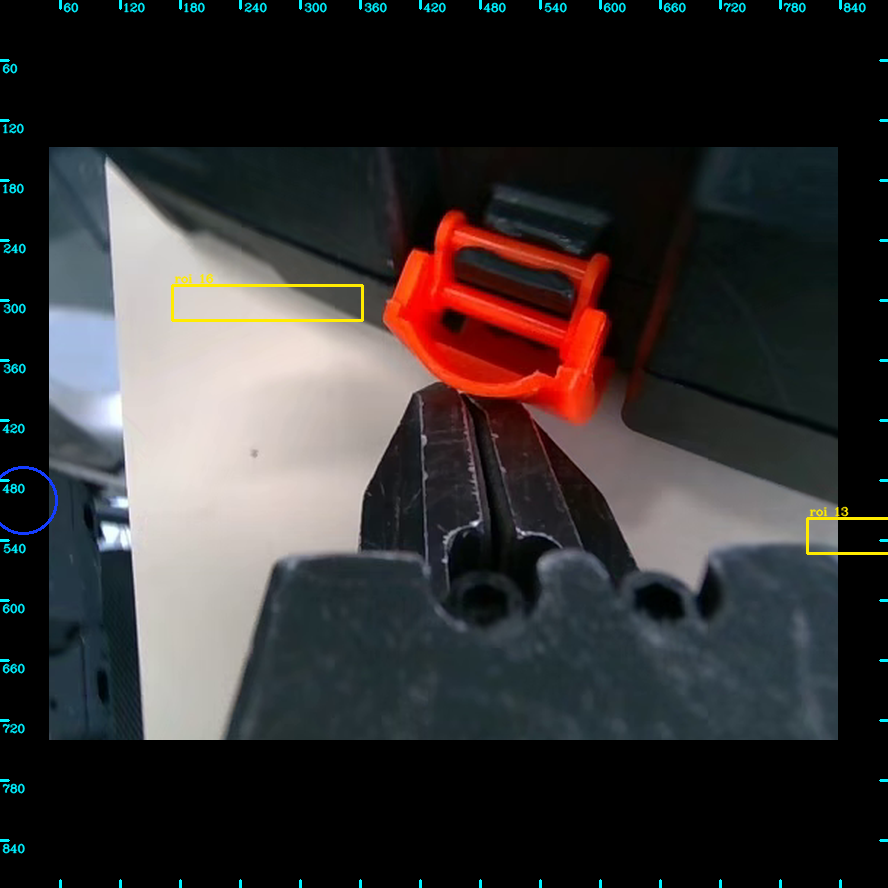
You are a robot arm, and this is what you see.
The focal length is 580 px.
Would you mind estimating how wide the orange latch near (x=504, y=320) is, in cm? around 2.8 cm
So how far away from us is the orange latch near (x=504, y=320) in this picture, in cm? around 7.9 cm
